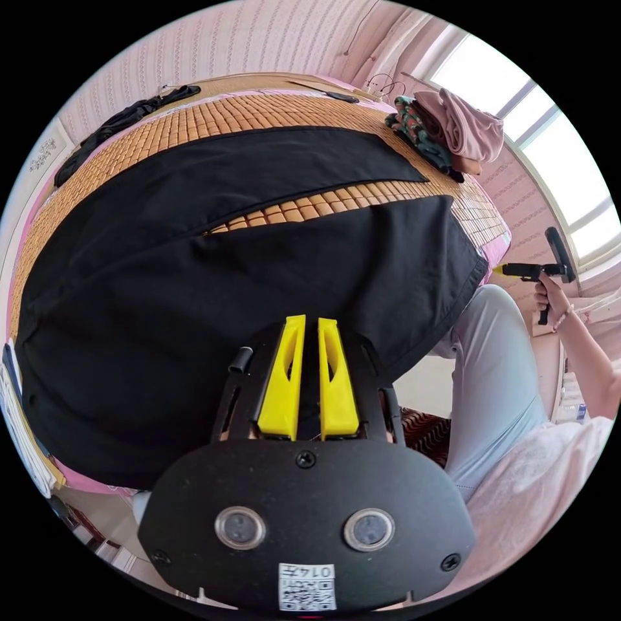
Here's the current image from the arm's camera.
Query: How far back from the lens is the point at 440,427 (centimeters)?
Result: Around 31.1 centimeters.
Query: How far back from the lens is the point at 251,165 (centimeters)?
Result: Around 22.6 centimeters.
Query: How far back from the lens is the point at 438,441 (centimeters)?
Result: Around 27.6 centimeters.
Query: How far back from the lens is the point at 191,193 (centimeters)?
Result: Around 18.8 centimeters.
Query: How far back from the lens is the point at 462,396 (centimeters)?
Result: Around 24.9 centimeters.
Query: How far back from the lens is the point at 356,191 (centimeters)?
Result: Around 26.7 centimeters.
